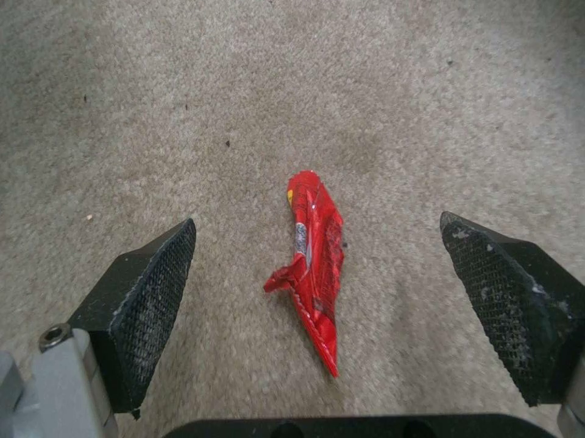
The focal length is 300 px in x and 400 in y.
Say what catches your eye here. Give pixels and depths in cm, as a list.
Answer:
- crumpled red wrapper [314,268]: 13.8 cm

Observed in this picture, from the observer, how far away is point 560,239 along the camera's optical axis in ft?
0.55

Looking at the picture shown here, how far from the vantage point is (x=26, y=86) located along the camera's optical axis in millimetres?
182

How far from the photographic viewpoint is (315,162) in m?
0.17

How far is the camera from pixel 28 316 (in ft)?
0.46

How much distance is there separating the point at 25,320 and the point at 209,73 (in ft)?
0.46

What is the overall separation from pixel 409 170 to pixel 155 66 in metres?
0.17

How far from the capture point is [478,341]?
148 mm

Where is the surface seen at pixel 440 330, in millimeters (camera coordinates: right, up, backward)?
(74, -42, -149)

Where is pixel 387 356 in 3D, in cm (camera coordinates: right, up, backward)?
(4.6, -5.1, -14.4)

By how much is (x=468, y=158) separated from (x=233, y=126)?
0.14 metres

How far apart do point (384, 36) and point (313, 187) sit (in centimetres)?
11.4

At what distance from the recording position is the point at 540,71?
0.21 m

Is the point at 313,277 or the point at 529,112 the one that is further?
the point at 529,112

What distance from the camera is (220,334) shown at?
0.14m

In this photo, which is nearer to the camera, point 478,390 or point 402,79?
point 478,390

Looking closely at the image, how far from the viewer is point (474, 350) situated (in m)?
0.15
